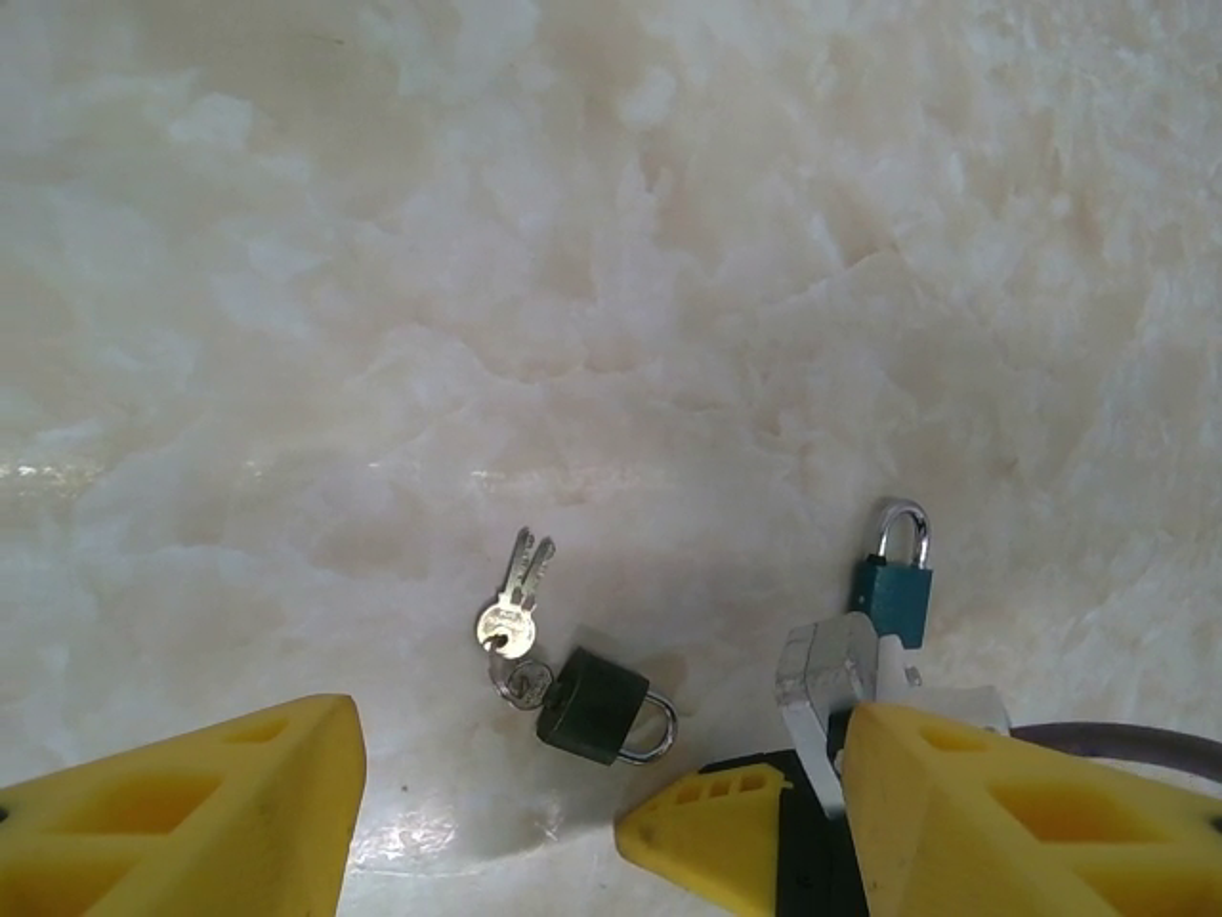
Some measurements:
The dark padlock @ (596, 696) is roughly 32 mm across.
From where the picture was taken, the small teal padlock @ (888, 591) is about 308 mm away.
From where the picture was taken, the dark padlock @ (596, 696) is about 243 mm away.
